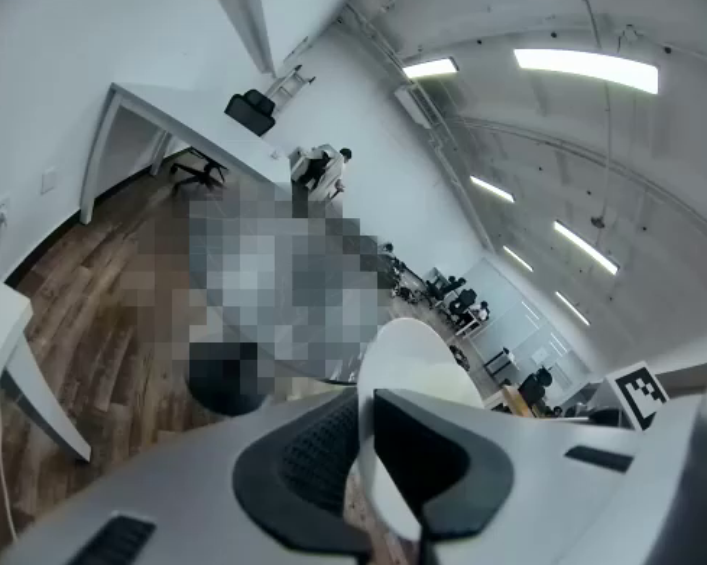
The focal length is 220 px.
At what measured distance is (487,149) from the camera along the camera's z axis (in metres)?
3.802

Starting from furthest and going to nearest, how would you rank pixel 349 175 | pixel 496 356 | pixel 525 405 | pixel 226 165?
1. pixel 496 356
2. pixel 349 175
3. pixel 525 405
4. pixel 226 165

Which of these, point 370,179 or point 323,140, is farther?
point 370,179

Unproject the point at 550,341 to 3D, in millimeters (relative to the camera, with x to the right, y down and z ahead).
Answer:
(5400, 1630, 4592)

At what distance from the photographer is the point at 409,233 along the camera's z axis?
591.8 centimetres

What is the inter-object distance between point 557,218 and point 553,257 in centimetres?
185.2

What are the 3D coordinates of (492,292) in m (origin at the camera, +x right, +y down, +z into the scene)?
(4.209, 0.299, 5.891)

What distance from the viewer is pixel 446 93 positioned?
9.703 feet

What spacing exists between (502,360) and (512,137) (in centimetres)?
547.0

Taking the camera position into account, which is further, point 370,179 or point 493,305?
point 493,305

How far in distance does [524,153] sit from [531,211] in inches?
72.22

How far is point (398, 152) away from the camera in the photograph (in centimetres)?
437.5

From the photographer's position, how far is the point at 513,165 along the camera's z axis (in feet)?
11.566

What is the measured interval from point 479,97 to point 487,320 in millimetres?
5560

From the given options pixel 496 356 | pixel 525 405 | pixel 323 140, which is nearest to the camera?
pixel 525 405

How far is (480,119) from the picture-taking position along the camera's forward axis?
289.8 centimetres

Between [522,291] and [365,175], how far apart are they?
18.059 feet

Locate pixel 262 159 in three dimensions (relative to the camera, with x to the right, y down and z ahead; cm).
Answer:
(-50.6, -67.8, 106.8)

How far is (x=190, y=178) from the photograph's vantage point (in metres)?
1.577

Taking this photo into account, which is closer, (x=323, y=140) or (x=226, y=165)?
(x=226, y=165)

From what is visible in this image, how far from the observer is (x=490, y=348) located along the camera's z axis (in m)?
5.422

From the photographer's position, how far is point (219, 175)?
71.80 inches

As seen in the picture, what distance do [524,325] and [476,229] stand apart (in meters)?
3.408
